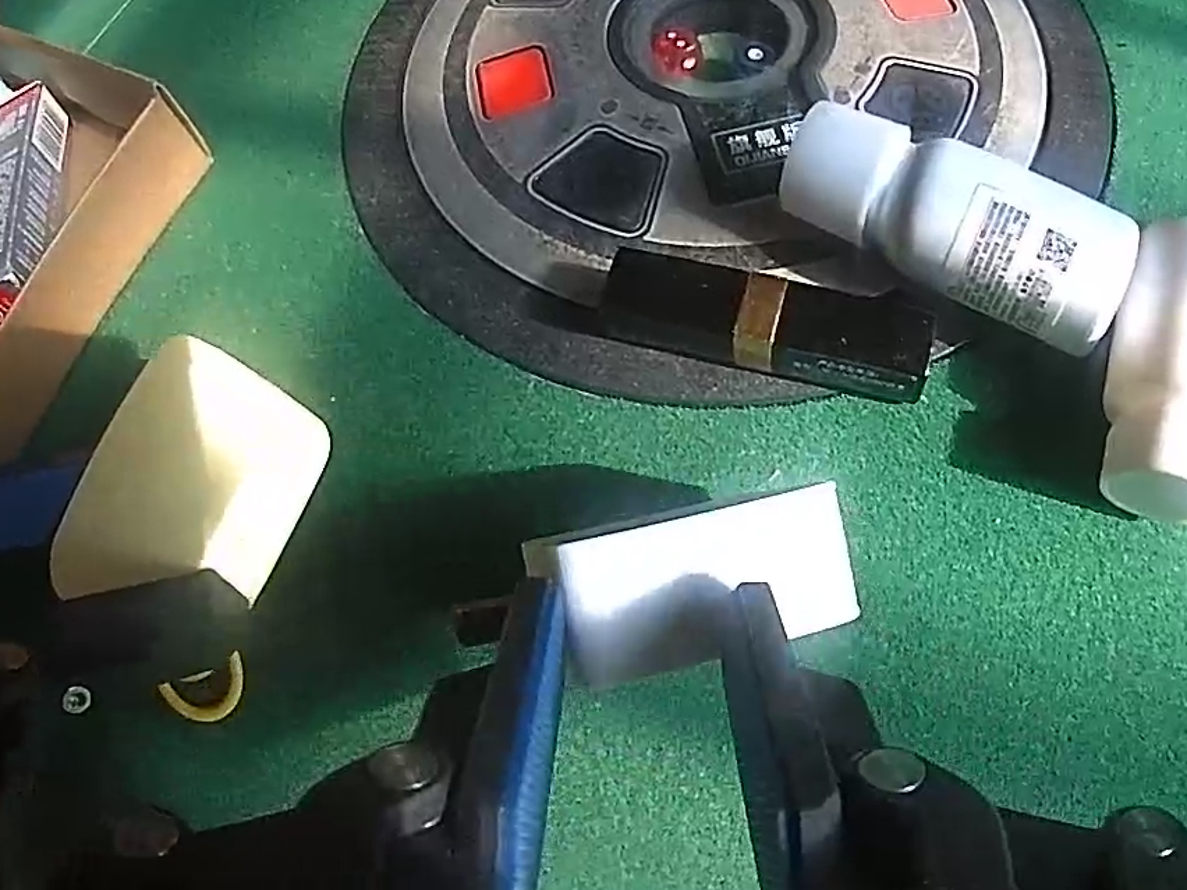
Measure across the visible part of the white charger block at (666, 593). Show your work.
Physical size ≈ 4.1 cm
Endpoints: (565, 614), (848, 557)
Apparent size = √((848 − 565)² + (614 − 557)²) = 289 px
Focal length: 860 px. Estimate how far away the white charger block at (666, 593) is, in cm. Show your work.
Distance = focal length × physical size / apparent size = 860 × 4.1 / 289 = 12.2 cm
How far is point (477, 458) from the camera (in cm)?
19.6
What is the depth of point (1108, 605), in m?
0.161
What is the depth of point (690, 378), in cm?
19.6
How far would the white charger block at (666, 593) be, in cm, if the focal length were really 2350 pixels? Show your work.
Distance = focal length × physical size / apparent size = 2350 × 4.1 / 289 = 33.3 cm
